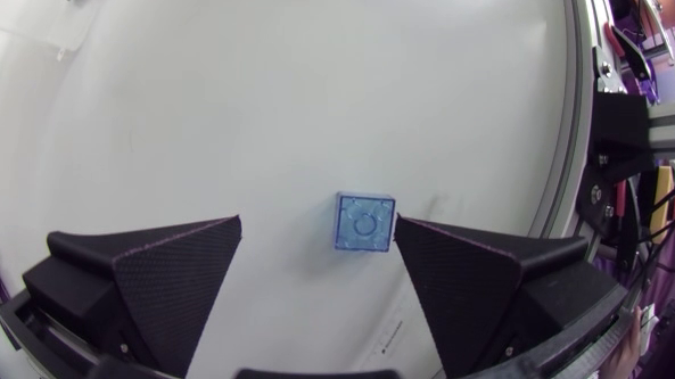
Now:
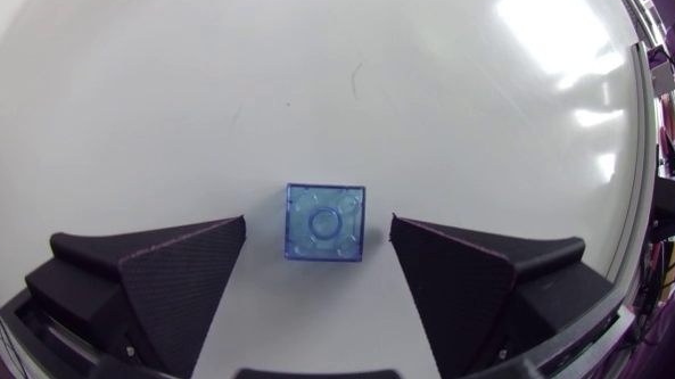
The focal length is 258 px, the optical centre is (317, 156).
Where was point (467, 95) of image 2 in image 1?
[200, 116]
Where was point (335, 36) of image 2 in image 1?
[119, 113]
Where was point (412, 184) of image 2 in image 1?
[172, 201]
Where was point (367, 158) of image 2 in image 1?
[145, 190]
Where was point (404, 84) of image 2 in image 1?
[155, 131]
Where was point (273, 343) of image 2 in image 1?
hidden
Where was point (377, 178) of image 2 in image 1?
[152, 201]
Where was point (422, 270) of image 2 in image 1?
on the gripper
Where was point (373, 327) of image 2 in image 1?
hidden
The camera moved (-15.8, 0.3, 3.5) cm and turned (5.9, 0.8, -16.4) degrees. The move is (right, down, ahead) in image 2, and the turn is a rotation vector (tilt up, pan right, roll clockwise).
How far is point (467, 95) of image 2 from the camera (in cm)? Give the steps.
Same point in image 1: (200, 116)
Lens distortion: too large to triangulate
Estimated depth ≈ 12.7 cm
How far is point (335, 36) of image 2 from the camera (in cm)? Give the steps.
Same point in image 1: (119, 113)
Lens distortion: too large to triangulate
Estimated depth ≈ 13.1 cm
